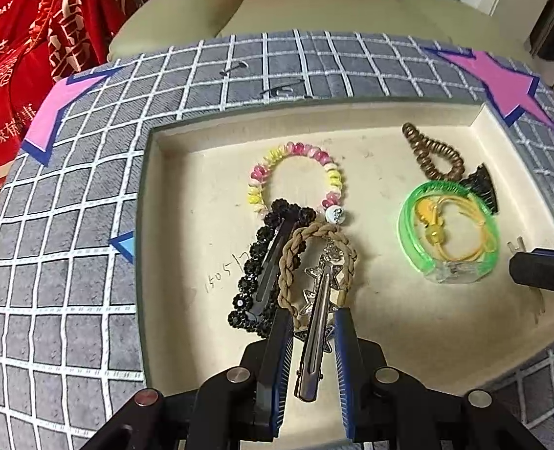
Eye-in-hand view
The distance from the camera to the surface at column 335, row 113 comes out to 0.217 m.
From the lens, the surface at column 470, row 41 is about 0.476 m away.
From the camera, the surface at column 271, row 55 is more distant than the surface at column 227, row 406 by 0.232 m.
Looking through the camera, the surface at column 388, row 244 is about 0.184 m away.
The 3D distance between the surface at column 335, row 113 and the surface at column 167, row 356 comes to 0.201 m.
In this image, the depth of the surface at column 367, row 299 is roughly 0.168 m.
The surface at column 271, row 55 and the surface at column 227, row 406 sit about 0.326 m from each other.
